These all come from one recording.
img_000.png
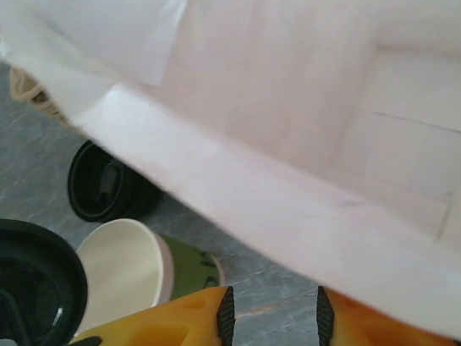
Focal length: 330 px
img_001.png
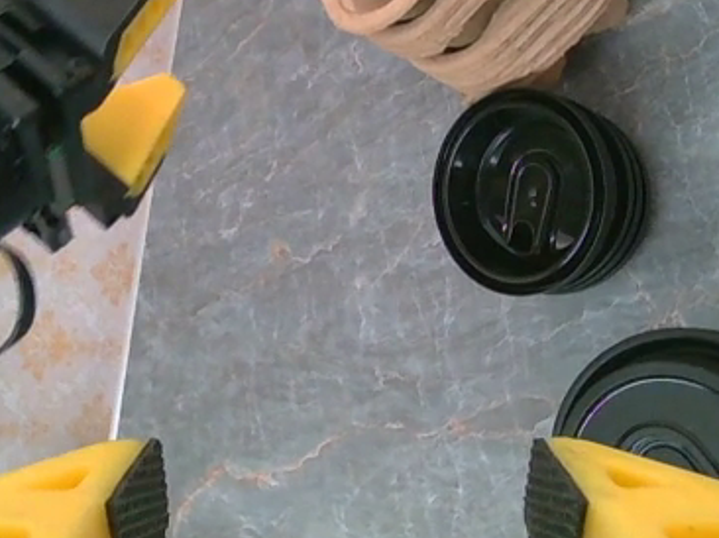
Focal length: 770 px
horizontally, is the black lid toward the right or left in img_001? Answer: right
